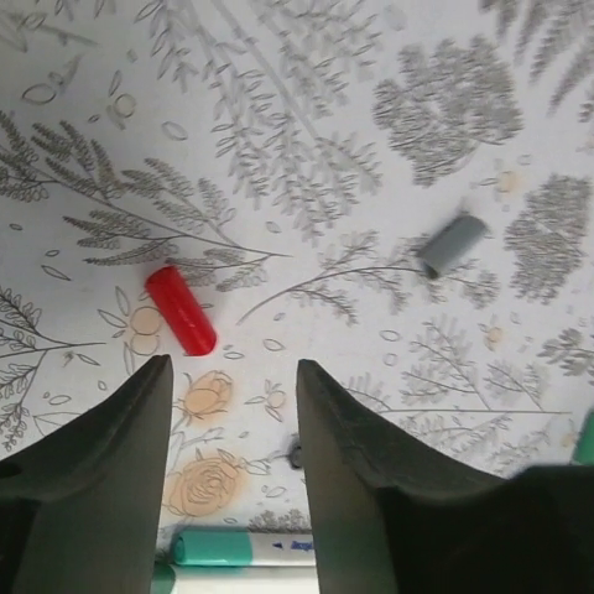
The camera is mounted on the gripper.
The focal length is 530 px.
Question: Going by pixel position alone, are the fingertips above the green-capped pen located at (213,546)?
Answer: Yes.

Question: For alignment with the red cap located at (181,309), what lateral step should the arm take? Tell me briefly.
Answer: 19mm to the left, roughly.

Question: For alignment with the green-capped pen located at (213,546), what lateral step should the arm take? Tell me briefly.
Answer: 10mm to the left, roughly.

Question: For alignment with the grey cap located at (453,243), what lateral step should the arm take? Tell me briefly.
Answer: 87mm to the right, roughly.

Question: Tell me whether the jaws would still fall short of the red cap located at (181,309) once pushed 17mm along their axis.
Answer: Yes

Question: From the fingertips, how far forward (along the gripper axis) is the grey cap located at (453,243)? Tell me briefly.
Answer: About 77mm, forward only.

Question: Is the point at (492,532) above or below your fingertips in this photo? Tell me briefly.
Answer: The point at (492,532) appears below the fingertips in the photo.

